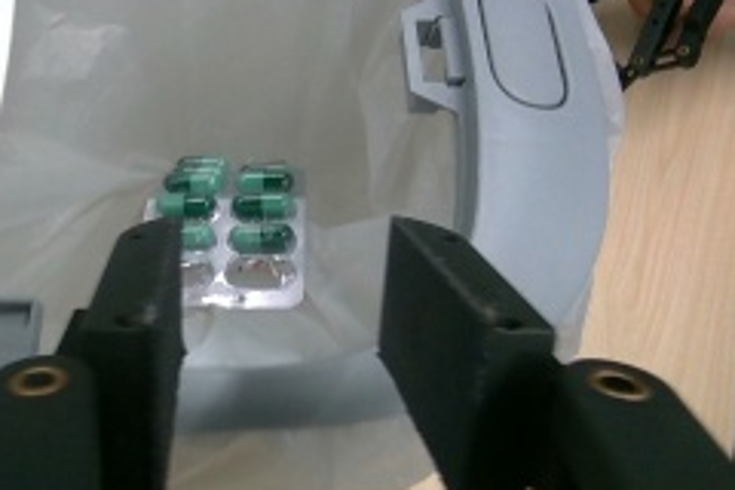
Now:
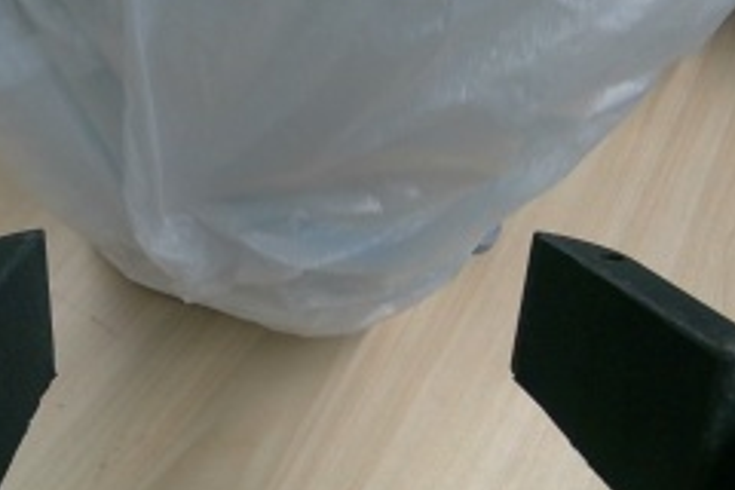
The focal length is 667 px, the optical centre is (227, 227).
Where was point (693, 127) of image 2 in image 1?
hidden
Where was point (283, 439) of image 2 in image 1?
out of view
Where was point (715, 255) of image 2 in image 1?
[599, 298]
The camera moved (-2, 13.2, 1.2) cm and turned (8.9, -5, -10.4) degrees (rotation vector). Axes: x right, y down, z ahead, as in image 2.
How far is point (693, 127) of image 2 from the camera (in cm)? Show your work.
In image 1: hidden, so can't triangulate
Depth: about 40.6 cm
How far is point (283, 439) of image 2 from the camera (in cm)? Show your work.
In image 1: out of view, so can't triangulate
Depth: about 29.8 cm
